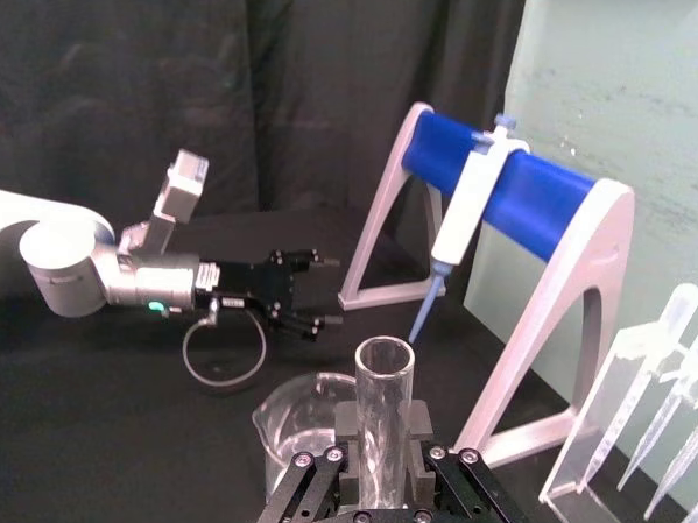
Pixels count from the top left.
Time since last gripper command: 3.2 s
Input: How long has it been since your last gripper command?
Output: It has been 3.2 s since my last gripper command.
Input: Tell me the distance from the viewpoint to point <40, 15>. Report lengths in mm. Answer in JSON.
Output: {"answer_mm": 634}
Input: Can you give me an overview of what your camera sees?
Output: A dark work surface holds lab equipment, with a black curtain behind it and a pale panel on the right. A second robot arm with a black gripper reaches in from the left, and a stand with a blue bar stands on the right. In the foreground, a clear glass tube is held between gripper jaws near other clear labware.
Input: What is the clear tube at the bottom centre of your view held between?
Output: It is held between the jaws of your gripper.
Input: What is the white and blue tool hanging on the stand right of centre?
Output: A pipette
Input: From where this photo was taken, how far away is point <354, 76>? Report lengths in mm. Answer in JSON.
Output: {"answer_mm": 835}
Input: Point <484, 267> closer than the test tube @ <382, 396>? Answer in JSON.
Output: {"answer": false}
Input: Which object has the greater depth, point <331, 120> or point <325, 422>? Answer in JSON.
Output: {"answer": "point <331, 120>"}
